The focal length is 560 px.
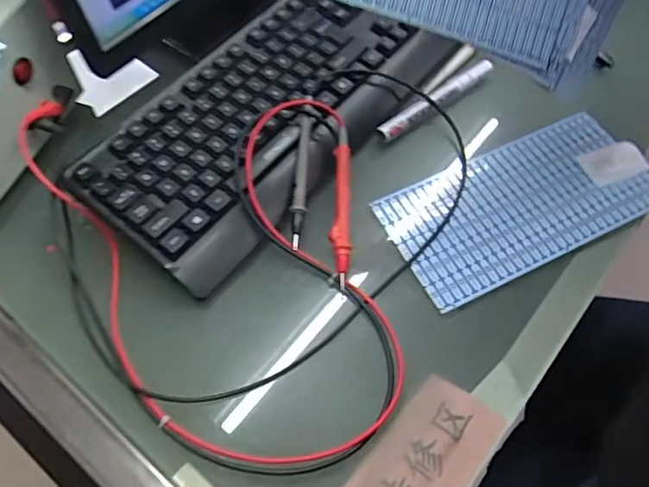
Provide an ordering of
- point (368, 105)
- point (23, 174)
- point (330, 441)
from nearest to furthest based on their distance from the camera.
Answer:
1. point (330, 441)
2. point (23, 174)
3. point (368, 105)

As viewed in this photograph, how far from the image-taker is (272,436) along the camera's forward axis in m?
0.39

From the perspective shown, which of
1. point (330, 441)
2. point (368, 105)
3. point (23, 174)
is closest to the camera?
point (330, 441)

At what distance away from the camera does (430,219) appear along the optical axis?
0.47 m

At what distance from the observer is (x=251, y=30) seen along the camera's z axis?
0.53 metres

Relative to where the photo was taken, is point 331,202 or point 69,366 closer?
point 69,366

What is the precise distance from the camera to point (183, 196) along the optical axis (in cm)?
44.9

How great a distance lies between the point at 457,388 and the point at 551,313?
0.320 feet

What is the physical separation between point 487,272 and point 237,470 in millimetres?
240

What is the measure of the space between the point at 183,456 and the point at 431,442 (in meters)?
0.17

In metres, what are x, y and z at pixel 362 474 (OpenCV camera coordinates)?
(0.026, 0.157, 0.380)

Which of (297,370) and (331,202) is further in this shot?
(331,202)

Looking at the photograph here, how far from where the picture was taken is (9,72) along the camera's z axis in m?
0.44

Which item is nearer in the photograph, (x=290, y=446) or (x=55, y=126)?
(x=290, y=446)

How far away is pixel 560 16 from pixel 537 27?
0.066ft

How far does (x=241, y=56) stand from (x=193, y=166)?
125 mm

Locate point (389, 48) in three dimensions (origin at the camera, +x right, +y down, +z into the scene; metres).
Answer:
(0.063, -0.189, 0.542)

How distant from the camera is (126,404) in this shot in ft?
1.30

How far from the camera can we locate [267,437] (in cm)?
38.5

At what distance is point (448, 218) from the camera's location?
471 millimetres

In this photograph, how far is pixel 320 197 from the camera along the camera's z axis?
48.8 centimetres

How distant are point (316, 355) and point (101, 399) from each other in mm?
156

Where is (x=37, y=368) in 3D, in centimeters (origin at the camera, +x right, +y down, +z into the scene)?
(-21.4, 9.3, 41.6)
